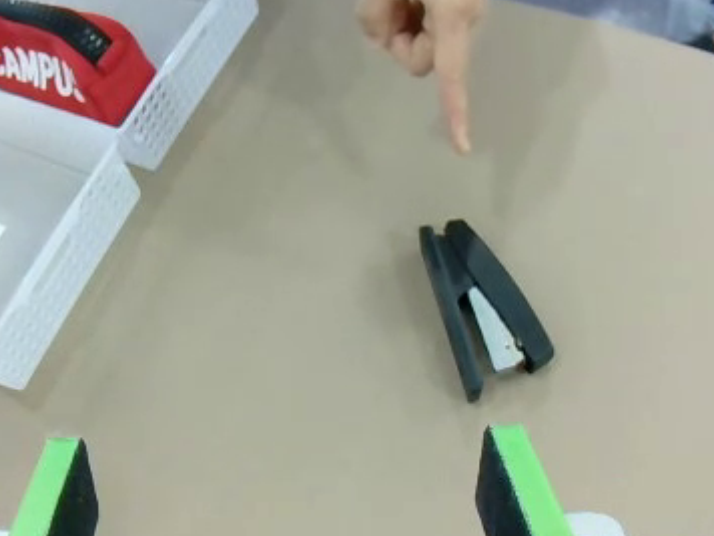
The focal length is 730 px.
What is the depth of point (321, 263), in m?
0.53
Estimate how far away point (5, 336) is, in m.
0.50
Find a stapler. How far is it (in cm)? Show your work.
Location: (472, 288)
Endpoints: (442, 315), (519, 291)
Span in the image = √((519 − 442)² + (315 − 291)²) = 81 px
True span ≈ 5.2 cm
Depth = focal length × true span ÷ span in the image = 730 × 5.2 ÷ 81 = 46.9 cm
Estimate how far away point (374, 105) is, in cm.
58.2
